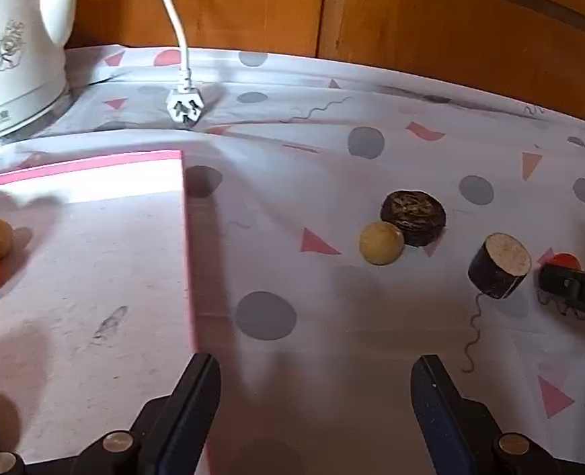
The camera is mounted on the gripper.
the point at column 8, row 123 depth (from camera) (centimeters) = 30.6
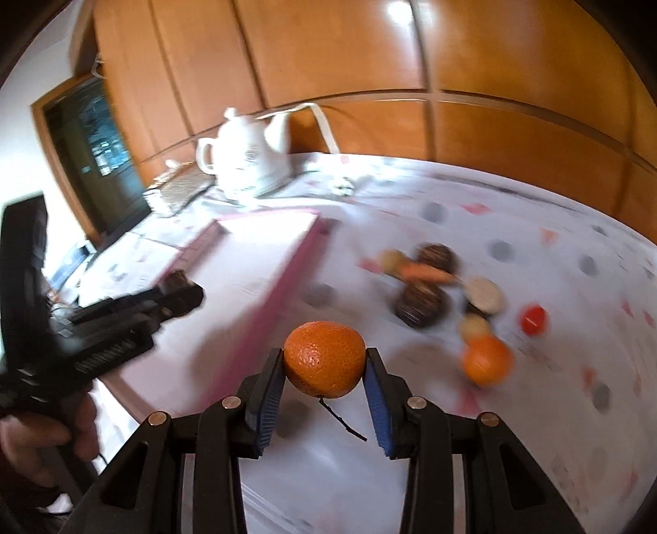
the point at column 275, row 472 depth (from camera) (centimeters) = 13.6
